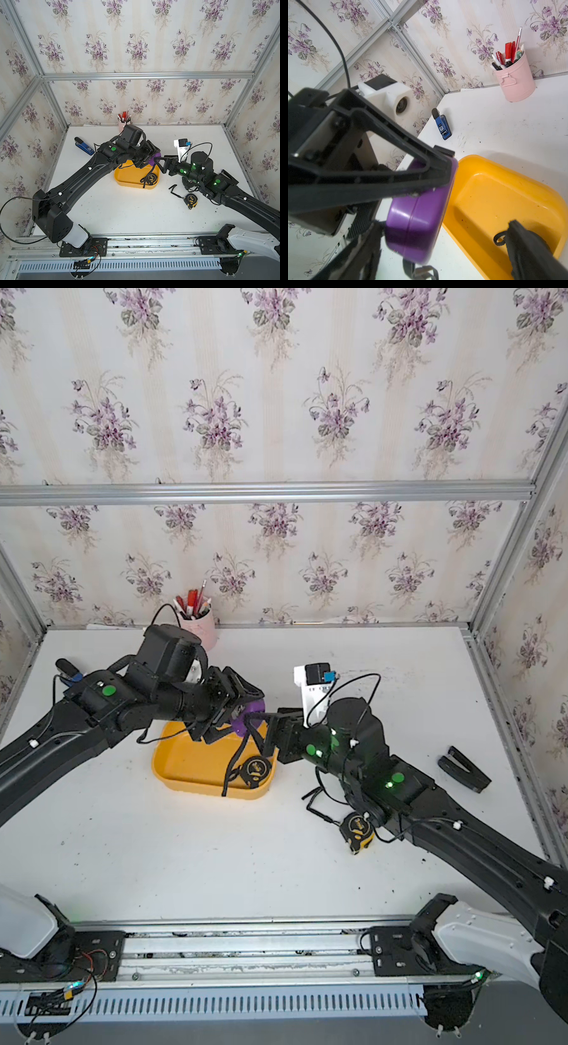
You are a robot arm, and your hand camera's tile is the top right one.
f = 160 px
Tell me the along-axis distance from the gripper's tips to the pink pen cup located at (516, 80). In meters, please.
0.399
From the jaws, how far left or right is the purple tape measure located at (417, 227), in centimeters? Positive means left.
1.4
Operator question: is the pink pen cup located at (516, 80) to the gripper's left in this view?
nope
